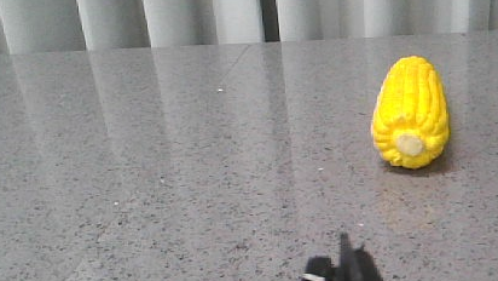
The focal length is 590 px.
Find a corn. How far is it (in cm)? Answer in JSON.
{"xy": [410, 113], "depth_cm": 37.4}
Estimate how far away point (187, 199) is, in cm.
38.2
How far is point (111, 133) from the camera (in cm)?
49.7
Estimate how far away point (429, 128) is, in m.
0.37
